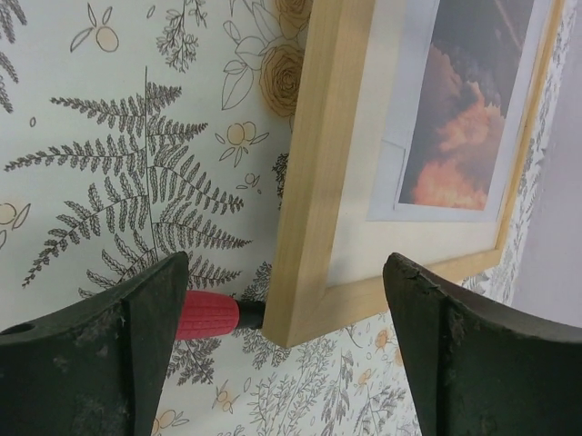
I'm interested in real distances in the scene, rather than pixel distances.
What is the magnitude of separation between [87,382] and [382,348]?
291mm

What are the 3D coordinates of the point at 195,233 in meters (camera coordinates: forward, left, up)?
(0.174, 0.046, -0.007)

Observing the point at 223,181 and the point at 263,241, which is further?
the point at 263,241

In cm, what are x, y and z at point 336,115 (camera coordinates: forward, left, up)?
(14.1, -1.8, 4.1)

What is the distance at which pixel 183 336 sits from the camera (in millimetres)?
157

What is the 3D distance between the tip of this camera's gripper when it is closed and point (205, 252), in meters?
0.050

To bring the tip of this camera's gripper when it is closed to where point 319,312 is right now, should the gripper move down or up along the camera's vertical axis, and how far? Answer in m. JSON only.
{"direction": "down", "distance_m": 0.024}

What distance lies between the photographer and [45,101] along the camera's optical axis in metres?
0.124

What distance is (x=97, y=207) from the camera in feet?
0.467

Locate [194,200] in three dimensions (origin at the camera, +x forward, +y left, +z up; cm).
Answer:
(17.0, 4.5, 0.9)

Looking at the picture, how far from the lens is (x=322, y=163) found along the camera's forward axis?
0.139 meters

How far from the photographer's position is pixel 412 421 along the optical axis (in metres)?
0.410

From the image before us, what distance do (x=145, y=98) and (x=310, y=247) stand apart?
0.091 metres

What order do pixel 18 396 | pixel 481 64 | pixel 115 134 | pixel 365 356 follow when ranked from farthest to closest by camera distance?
pixel 365 356, pixel 481 64, pixel 115 134, pixel 18 396

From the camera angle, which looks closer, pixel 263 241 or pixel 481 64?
pixel 263 241

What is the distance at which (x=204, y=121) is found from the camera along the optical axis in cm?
16.5

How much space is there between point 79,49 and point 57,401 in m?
0.118

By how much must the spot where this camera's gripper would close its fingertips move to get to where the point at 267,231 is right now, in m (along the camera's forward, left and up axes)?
(0.055, 0.010, 0.011)

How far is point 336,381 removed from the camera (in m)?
0.285

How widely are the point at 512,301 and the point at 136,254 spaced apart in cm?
63.0

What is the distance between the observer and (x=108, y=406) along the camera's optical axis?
0.085m

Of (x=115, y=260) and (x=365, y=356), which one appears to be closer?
(x=115, y=260)

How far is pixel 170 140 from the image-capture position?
0.156 metres

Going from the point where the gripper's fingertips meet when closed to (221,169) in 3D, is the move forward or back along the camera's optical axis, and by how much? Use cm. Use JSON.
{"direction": "forward", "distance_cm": 2.7}

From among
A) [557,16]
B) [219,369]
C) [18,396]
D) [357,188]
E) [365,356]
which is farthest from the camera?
[557,16]

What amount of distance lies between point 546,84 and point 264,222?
0.489 meters

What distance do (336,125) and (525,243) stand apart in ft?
1.846
